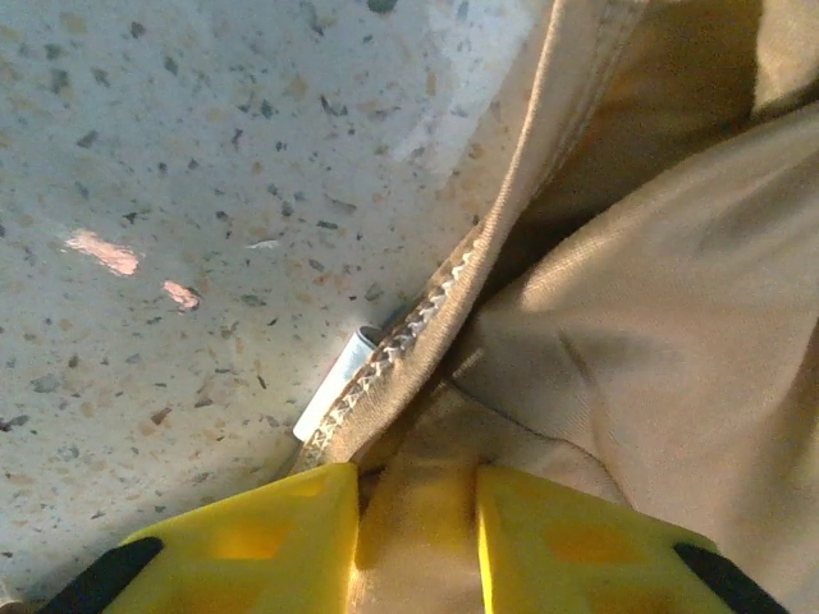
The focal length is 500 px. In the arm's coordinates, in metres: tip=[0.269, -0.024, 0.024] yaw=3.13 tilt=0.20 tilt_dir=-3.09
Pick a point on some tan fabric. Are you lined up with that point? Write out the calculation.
Tan fabric: at (632, 361)
Going straight down, the gripper lands at: (416, 489)
Error right in the picture ≈ 0.044 m
Error up in the picture ≈ 0.020 m
Picture right, in the arm's axes = (cos(yaw), sin(yaw)) = (cos(3.13), sin(3.13)) = (-1.000, 0.012)
Picture up, in the arm's axes = (-sin(yaw), cos(yaw)) = (-0.012, -1.000)
Move = error right × picture right + error up × picture up = 0.044 × (-1.000, 0.012) + 0.020 × (-0.012, -1.000) = (-0.044, -0.019) m
Target = tip + move = (0.269, -0.024) + (-0.044, -0.019) = (0.225, -0.043) m
Distance to move = √((-0.044)² + (-0.019)²) = 0.048 m
Lined up (within 0.02 m)? 0.048 ≥ 0.02, so no
